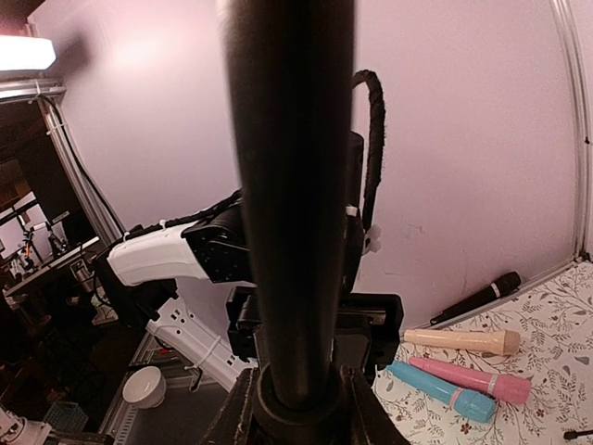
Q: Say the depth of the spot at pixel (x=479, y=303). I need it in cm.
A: The depth is 61.3 centimetres.
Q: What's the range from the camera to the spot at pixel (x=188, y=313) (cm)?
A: Looks like 42.7 centimetres.
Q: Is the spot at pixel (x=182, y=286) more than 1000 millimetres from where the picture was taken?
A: No.
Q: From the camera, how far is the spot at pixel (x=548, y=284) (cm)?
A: Its depth is about 53.8 centimetres.
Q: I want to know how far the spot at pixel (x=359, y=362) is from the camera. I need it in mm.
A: Looks like 146 millimetres.
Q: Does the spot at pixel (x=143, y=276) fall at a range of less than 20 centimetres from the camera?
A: No.
